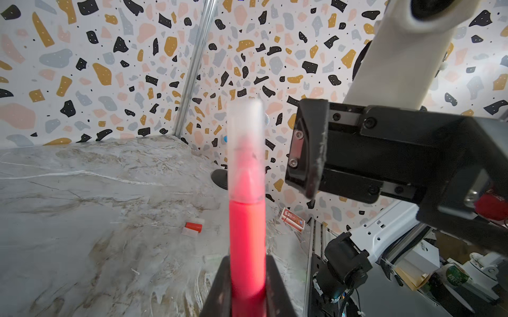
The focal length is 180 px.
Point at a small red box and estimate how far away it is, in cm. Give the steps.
Position in the image: (293, 219)
Edge pixels: (281, 213), (304, 228)
Span in pixels = sqrt((304 - 281)**2 + (228 - 213)**2) = 27 px
Physical span ~ 9.1 cm
Depth = focal length * physical span / span in pixels = 180 * 9.1 / 27 = 60.7 cm
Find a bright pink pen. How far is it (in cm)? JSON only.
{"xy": [247, 241], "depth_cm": 7.2}
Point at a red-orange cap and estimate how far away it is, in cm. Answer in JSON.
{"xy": [193, 226], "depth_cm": 42.0}
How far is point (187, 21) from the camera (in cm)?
64.6
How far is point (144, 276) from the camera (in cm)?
30.6
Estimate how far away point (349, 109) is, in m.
0.136
